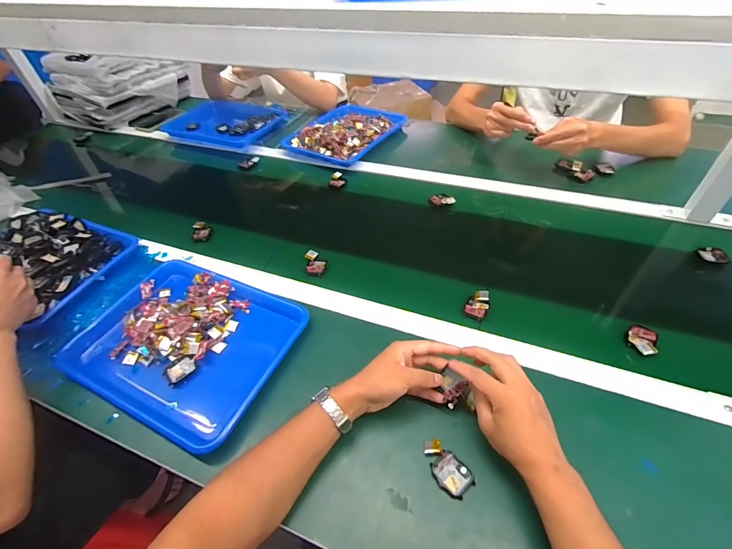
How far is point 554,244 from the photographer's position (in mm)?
1067

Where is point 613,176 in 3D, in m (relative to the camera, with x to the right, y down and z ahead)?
(0.553, -0.219, 0.806)

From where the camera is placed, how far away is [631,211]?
76.8cm

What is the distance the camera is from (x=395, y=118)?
105.7 centimetres

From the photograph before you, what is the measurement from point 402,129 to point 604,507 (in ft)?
3.138

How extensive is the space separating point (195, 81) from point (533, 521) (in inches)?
60.70

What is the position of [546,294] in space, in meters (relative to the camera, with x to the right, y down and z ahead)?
(0.560, 0.062, 1.118)

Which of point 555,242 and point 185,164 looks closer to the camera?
point 555,242

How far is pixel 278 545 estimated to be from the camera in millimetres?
974

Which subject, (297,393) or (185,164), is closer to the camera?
(297,393)

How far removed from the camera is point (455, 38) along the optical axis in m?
0.317

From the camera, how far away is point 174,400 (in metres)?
0.517

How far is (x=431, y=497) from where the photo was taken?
1.359 ft

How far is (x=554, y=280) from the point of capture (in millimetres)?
1097

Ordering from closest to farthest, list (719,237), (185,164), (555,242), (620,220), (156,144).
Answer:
(719,237) < (620,220) < (555,242) < (156,144) < (185,164)

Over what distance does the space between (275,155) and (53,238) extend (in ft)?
1.764

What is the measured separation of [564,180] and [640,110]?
41.1cm

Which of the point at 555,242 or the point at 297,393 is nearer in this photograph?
the point at 297,393

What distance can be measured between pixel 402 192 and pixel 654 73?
2.178ft

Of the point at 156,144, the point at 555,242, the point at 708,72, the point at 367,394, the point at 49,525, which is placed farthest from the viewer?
the point at 156,144

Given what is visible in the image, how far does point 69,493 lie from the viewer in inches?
24.66

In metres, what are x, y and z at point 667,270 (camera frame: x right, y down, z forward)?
(0.664, -0.008, 0.794)

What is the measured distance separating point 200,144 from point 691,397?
1.244 meters
